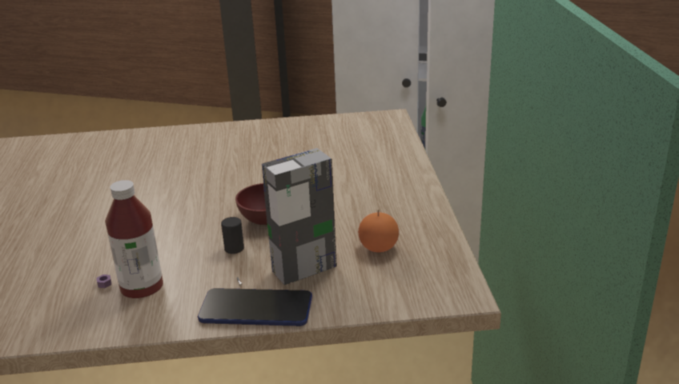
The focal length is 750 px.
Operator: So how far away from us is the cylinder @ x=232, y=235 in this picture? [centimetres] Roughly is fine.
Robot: 112
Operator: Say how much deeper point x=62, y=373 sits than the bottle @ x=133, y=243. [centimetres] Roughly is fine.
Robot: 110
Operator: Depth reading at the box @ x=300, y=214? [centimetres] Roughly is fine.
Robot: 102
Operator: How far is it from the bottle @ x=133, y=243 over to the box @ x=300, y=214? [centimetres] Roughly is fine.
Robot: 23
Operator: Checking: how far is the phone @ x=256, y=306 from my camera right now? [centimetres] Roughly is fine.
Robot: 101
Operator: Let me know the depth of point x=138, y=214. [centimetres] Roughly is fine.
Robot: 100
